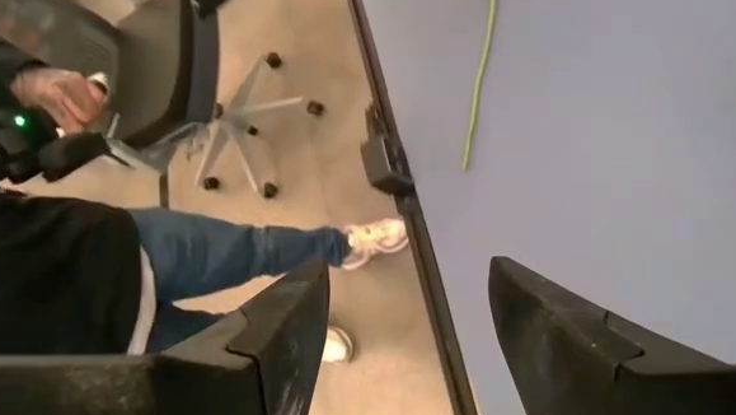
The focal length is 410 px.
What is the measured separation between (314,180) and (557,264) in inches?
53.56

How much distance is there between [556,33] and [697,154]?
161 mm

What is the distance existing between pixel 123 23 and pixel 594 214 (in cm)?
187.8

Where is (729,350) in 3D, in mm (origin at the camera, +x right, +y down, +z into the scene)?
(236, 94, 264)

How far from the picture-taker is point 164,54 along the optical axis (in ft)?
4.563

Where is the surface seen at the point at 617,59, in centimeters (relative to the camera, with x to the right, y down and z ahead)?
(21.1, -12.6, 34.2)

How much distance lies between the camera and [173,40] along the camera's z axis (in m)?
1.382

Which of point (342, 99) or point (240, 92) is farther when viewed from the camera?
point (240, 92)

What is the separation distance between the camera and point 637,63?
1.092 ft

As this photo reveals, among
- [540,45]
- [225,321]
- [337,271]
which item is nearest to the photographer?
[225,321]

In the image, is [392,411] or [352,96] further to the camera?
[352,96]

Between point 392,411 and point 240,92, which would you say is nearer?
point 392,411

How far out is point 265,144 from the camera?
6.037 ft

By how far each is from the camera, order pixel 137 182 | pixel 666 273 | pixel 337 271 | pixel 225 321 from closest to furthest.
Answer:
pixel 225 321
pixel 666 273
pixel 337 271
pixel 137 182

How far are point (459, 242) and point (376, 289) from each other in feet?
3.537

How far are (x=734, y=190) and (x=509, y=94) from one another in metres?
0.187

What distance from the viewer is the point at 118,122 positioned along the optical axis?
144.8cm

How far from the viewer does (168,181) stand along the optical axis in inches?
86.57

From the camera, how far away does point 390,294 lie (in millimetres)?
1393

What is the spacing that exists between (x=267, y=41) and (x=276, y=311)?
7.095 ft

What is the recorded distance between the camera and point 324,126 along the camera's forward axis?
1.671m

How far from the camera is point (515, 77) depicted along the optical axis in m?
0.388

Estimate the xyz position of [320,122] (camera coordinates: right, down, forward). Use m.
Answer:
(-0.192, -0.346, 1.688)
